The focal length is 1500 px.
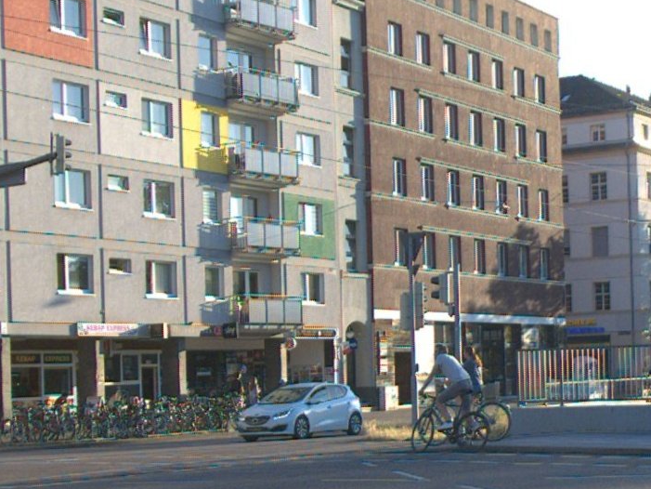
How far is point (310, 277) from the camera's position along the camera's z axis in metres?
63.5

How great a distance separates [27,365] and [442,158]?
27323 millimetres

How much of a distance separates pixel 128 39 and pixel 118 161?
13.9ft

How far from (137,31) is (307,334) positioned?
14.2 m

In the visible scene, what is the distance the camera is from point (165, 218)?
2212 inches

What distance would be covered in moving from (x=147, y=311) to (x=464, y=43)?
28018mm

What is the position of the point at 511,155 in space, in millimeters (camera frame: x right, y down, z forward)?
(9910, -4494, 79881)

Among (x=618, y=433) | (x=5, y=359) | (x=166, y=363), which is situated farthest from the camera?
(x=166, y=363)

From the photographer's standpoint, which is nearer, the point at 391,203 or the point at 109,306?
the point at 109,306

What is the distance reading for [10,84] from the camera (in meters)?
50.0

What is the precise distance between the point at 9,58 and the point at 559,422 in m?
26.5

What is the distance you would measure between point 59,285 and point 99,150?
16.4 feet

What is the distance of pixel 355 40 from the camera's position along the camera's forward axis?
6806cm

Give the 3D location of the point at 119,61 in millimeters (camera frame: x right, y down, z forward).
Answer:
(-7263, -6148, 54570)

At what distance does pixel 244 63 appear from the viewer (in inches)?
2458

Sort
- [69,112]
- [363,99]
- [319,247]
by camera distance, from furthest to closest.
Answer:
[363,99], [319,247], [69,112]

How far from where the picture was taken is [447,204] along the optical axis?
73.6m

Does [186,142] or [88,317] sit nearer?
[88,317]

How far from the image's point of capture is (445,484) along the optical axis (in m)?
18.4

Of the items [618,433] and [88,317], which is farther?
[88,317]

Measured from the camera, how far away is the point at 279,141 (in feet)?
205

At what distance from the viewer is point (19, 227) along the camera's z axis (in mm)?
49725

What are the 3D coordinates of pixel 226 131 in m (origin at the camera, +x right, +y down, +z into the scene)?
(-3.82, -4.16, 59.28)
